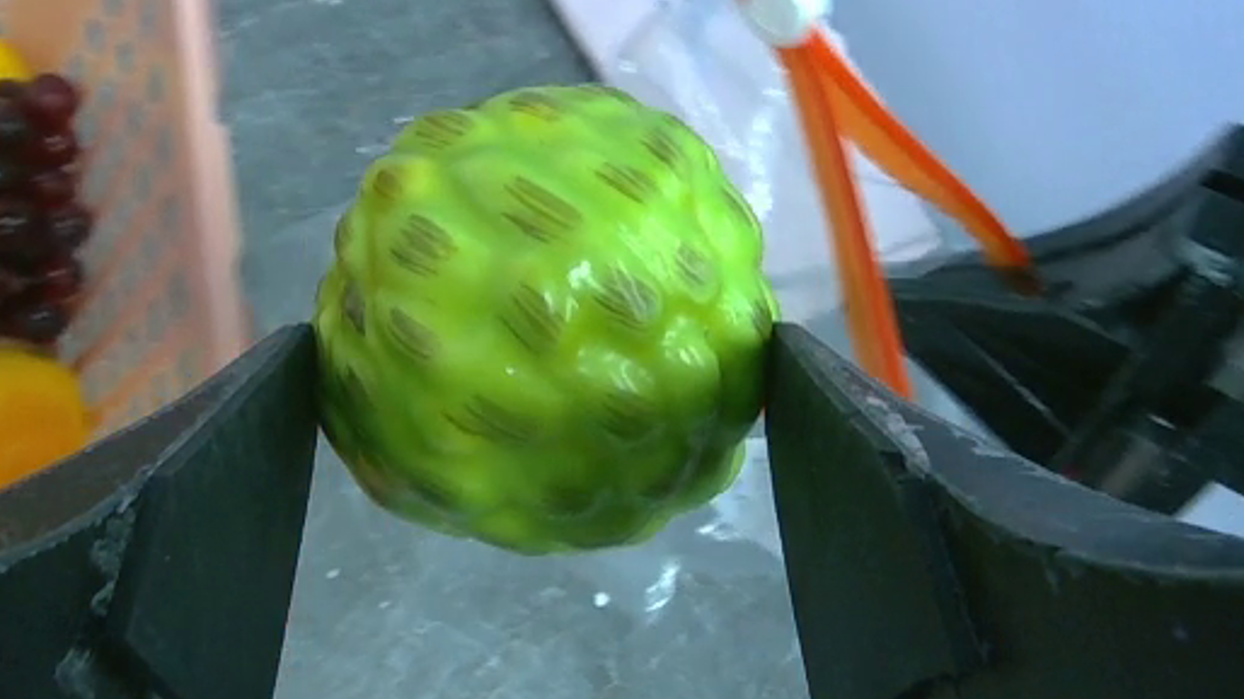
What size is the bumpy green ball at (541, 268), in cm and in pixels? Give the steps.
Physical span ≈ 6.4 cm
Endpoints: (525, 91), (567, 549)
Span in pixels = √((567 - 525)² + (549 - 91)²) = 460 px
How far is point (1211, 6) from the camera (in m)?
0.64
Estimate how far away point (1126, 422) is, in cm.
22.8
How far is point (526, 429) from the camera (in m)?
0.12
